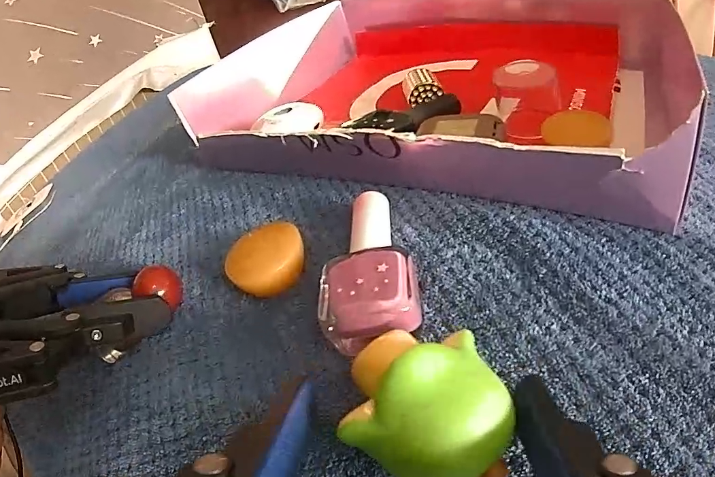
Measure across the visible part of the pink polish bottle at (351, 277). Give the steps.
Actual size ~ 3.5 cm
Endpoints: (319, 290), (408, 255)
Apparent size = sqrt((408 - 319)**2 + (290 - 255)**2) = 96 px
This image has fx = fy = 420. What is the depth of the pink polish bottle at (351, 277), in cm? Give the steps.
Depth = focal length * actual size / apparent size = 420 * 3.5 / 96 = 15.3 cm
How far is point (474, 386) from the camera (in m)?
0.099
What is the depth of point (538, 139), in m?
0.207
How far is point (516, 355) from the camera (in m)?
0.135
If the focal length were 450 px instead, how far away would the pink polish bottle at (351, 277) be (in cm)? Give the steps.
Depth = focal length * actual size / apparent size = 450 * 3.5 / 96 = 16.4 cm
